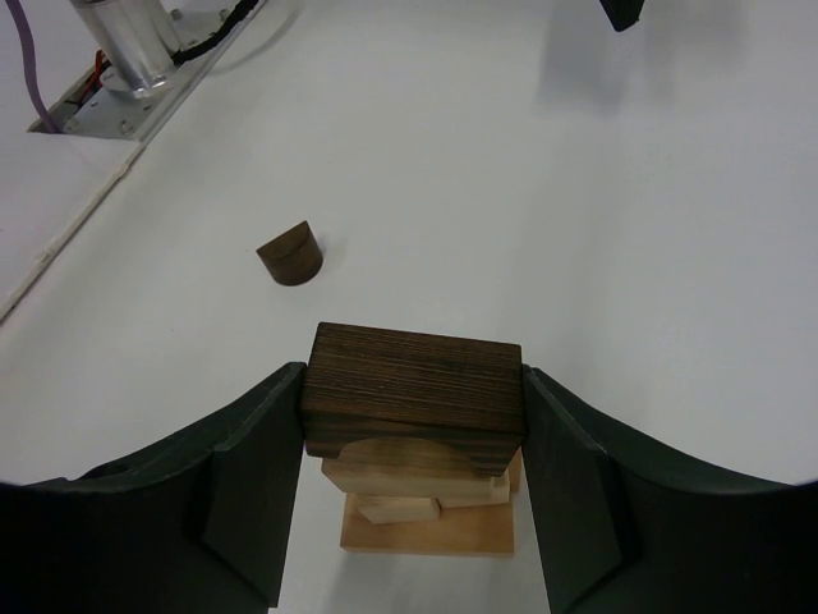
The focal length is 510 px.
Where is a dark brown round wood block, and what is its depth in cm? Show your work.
Position in the image: (290, 256)
Endpoints: (270, 272), (317, 244)
Size in pixels = sqrt((317 - 270)^2 + (272 - 244)^2) = 55 px
Actual size ≈ 3.3 cm
Depth = focal length * actual size / size in pixels = 510 * 3.3 / 55 = 30.6 cm
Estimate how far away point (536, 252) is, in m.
0.302
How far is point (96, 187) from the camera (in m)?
0.389
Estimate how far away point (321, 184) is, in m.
0.363
